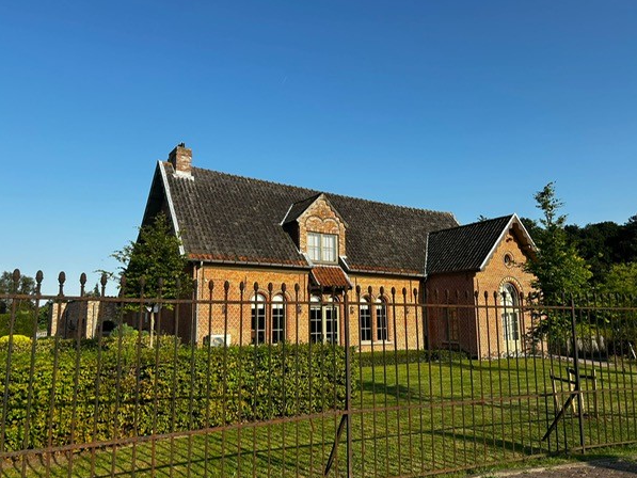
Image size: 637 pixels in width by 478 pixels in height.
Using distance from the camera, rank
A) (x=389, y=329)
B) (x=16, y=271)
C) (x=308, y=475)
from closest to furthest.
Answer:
1. (x=16, y=271)
2. (x=308, y=475)
3. (x=389, y=329)

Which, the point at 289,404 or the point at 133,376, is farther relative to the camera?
the point at 289,404

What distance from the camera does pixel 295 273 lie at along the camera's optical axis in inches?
836

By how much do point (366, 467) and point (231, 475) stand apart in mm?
1975

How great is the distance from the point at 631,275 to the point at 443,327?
32.6 ft

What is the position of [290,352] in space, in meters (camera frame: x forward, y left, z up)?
(10.18, 0.59, -2.44)

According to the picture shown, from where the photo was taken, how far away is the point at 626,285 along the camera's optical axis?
2204cm

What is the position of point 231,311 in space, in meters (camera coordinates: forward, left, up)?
(18.79, 3.46, -2.85)

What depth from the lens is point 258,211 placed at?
888 inches

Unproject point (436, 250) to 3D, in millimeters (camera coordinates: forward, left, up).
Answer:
(26231, -6551, -621)

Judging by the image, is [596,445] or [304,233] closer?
[596,445]

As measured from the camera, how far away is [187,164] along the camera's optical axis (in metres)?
21.8

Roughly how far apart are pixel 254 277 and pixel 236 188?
541 cm

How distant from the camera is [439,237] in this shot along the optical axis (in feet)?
89.1

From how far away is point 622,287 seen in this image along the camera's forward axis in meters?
22.2

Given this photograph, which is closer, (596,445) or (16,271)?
(16,271)

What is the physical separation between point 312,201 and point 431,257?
7.86 m

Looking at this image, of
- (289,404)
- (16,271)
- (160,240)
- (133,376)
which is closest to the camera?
(16,271)

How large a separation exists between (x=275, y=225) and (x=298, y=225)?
118 centimetres

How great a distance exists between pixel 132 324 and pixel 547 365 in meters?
18.7

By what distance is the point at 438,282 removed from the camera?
81.2 ft

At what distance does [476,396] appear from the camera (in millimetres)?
12700

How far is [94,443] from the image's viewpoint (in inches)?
175
